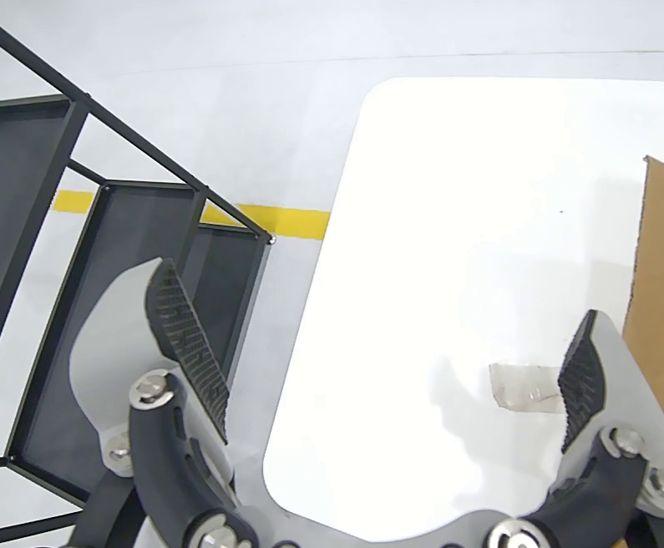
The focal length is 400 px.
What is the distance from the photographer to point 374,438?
0.44 meters

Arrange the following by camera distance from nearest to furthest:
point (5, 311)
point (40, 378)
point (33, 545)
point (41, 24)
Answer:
1. point (5, 311)
2. point (40, 378)
3. point (33, 545)
4. point (41, 24)

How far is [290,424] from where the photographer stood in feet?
1.57

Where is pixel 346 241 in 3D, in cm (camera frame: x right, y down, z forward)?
(1.9, -4.3, 52.8)

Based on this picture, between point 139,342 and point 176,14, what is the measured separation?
2268 millimetres

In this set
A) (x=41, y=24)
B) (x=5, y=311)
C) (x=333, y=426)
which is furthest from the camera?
(x=41, y=24)

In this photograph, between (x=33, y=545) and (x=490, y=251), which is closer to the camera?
(x=490, y=251)

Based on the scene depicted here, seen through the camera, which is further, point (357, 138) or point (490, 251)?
point (357, 138)

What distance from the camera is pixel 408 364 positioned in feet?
1.49

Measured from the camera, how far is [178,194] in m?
1.06

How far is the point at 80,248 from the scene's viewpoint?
3.660 feet

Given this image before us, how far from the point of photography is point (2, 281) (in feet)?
2.14

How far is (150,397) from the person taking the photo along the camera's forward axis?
0.09 metres

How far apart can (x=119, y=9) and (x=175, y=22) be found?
45.6cm

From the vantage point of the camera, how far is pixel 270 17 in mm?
1662

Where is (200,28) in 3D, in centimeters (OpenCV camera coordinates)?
(-57.6, -107.5, 179.1)

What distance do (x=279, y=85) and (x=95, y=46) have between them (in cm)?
118.4

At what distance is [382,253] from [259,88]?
129.5 centimetres

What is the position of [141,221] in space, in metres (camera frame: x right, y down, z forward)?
(-0.501, -0.137, 1.091)

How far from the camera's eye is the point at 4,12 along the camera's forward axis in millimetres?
2549

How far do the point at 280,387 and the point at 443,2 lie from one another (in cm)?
142.0

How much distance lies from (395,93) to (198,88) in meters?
1.36

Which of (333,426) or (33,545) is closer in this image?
(333,426)
